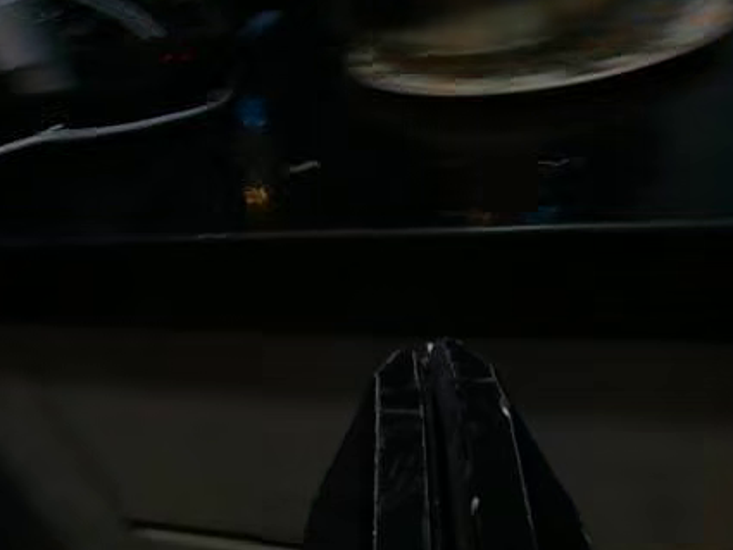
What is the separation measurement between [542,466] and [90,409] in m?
0.381

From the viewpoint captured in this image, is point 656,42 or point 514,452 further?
point 656,42

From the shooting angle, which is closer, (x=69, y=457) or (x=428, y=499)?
(x=428, y=499)

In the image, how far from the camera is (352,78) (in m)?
0.378

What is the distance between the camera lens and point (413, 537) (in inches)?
2.69

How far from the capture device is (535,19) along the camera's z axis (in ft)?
1.036

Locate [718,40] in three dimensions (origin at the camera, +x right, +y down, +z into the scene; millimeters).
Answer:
(159, -106, 312)

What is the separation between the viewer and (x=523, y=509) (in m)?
0.071

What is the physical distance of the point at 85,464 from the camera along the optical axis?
447mm

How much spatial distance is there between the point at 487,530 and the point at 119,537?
49.3 centimetres

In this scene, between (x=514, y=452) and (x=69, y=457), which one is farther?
(x=69, y=457)

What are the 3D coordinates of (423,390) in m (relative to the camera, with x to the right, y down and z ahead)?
(0.008, 0.015, 0.091)

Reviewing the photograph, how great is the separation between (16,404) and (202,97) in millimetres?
219

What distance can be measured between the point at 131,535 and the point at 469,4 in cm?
41.0

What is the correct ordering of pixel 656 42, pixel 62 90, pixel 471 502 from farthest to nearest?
pixel 62 90 → pixel 656 42 → pixel 471 502

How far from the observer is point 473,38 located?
0.324m

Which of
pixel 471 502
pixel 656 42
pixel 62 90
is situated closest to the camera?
pixel 471 502

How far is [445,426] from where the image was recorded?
8.2 centimetres

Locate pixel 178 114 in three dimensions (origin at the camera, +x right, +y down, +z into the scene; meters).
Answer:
(-0.104, -0.089, 0.389)

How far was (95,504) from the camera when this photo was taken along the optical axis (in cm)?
47.4

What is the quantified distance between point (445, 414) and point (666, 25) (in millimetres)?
289

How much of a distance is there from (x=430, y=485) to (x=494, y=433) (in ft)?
0.034

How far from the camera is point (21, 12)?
17.20 inches
